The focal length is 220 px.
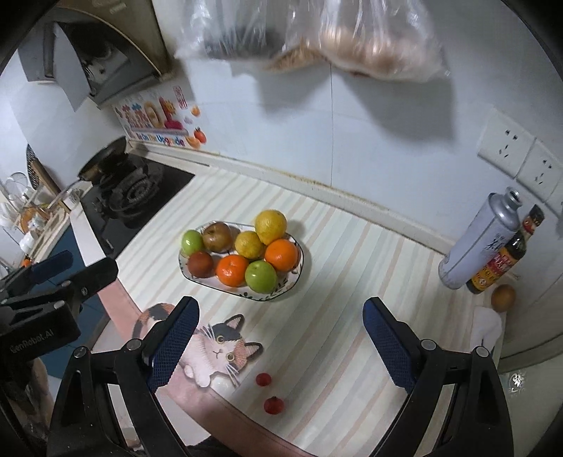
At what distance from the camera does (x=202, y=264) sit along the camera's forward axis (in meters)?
0.40

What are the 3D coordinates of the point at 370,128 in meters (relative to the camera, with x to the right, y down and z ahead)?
(0.156, -0.191, 0.317)

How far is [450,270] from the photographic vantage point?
32.7cm

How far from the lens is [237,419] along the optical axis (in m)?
0.27

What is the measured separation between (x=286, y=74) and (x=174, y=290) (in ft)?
1.63

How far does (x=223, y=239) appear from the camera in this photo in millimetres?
430

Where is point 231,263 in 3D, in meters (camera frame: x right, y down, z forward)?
(-0.089, 0.045, 0.389)

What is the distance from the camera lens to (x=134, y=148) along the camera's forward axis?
973 millimetres

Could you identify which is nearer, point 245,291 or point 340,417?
point 340,417

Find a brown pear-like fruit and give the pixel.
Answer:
[503,297]

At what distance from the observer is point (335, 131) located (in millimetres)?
365

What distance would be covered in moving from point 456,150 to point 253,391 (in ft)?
1.71

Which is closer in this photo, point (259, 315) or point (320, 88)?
point (320, 88)

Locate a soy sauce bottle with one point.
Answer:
[500, 264]

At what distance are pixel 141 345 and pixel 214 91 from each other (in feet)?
1.81

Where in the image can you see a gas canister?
(479, 243)

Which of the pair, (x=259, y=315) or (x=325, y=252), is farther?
(x=325, y=252)

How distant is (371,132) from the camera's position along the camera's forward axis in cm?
32.2

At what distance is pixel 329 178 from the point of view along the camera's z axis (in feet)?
1.54

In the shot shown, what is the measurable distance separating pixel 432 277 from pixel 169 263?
60.1 centimetres
